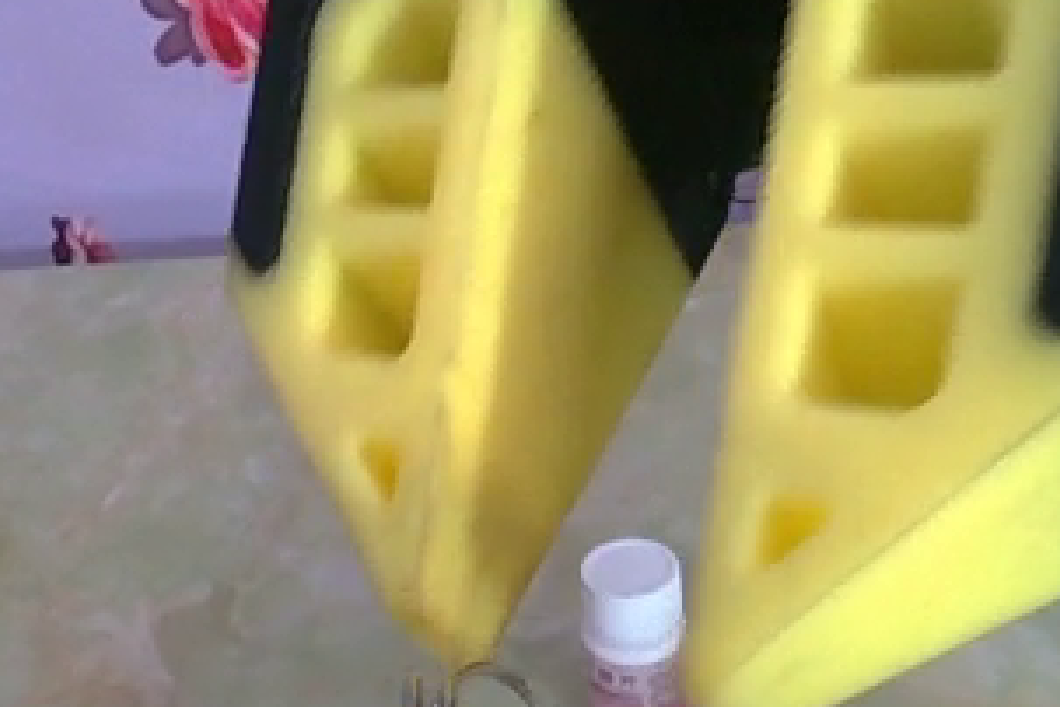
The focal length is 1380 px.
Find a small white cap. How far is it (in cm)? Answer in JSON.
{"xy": [638, 607], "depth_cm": 34.8}
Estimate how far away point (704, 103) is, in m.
0.159
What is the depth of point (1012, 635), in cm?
38.5
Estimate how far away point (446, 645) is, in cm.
11.6
